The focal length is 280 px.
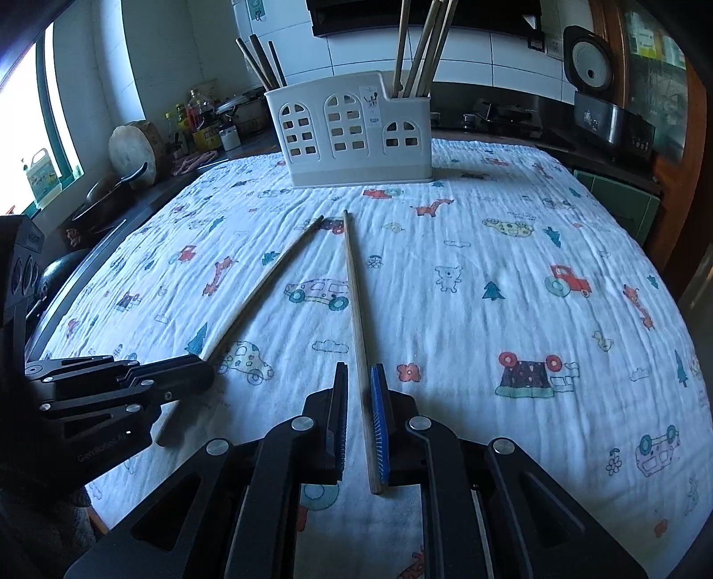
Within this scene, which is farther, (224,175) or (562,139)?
(562,139)

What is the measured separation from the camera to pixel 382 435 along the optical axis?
76mm

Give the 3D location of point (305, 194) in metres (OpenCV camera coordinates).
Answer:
(-0.063, -0.137, 0.324)

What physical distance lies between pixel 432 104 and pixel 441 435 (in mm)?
1179

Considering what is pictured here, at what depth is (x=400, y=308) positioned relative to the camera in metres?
0.172

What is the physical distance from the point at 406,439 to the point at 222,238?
0.286 m

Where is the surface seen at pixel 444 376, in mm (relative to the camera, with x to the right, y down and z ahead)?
(47, 38, 136)

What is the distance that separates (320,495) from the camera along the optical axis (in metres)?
0.102

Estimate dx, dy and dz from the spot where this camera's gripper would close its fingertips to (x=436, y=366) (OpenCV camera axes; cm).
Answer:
(4.3, -0.2, 1.1)

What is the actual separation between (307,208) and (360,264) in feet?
0.401

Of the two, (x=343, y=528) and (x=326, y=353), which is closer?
(x=343, y=528)

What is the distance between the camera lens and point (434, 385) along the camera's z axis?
0.133 meters

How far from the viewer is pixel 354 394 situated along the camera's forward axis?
0.446 feet

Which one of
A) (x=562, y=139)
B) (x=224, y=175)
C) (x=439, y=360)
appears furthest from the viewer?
(x=562, y=139)

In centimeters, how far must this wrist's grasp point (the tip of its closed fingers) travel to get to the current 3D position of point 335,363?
2.5

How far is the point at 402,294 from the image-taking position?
7.07 inches

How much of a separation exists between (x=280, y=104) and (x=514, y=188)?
302 mm

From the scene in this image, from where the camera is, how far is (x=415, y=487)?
3.91 inches

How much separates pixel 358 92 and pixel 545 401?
31.8cm

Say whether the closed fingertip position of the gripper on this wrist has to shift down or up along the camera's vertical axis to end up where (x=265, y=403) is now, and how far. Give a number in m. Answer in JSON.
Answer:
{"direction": "down", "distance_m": 0.018}

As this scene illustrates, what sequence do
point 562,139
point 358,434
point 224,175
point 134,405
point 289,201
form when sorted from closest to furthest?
point 134,405, point 358,434, point 289,201, point 224,175, point 562,139

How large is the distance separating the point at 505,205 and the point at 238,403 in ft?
0.974

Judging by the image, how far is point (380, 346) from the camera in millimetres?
155

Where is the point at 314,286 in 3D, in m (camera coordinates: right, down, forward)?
(-0.029, -0.012, 0.197)

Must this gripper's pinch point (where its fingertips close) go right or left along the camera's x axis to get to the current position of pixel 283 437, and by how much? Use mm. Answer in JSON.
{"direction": "left", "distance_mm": 22}

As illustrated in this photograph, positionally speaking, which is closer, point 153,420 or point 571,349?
point 153,420

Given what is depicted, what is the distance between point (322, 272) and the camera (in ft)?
0.678
